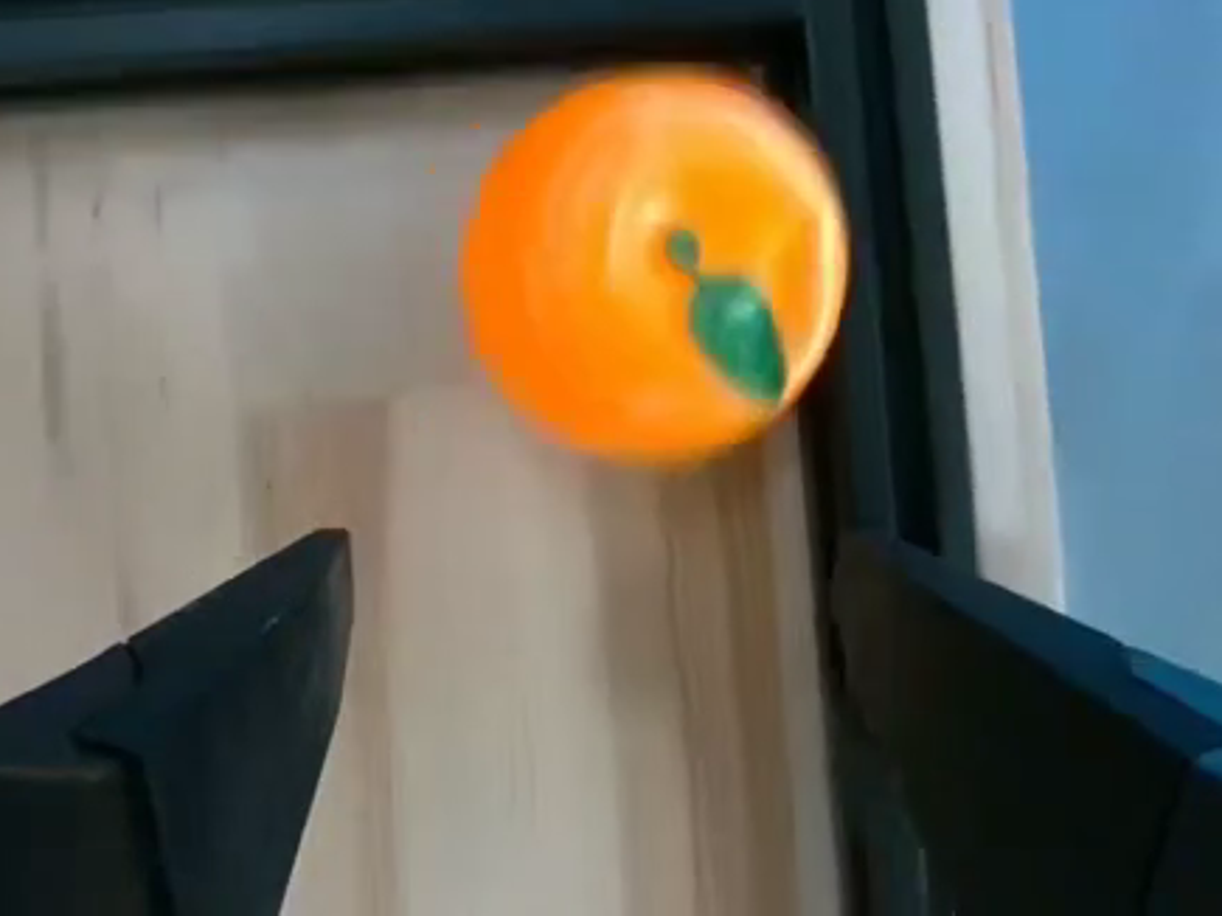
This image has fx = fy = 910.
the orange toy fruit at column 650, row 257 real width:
5 centimeters.
